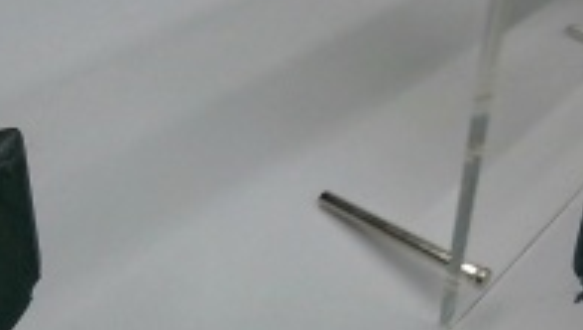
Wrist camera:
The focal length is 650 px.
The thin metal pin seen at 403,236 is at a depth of 0.24 metres.
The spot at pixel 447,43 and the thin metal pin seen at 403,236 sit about 0.16 metres from each other.
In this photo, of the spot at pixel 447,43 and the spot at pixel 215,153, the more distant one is the spot at pixel 447,43.
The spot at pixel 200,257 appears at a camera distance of 0.22 metres.
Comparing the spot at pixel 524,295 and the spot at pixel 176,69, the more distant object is the spot at pixel 176,69.
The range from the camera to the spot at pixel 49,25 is 0.33 metres.
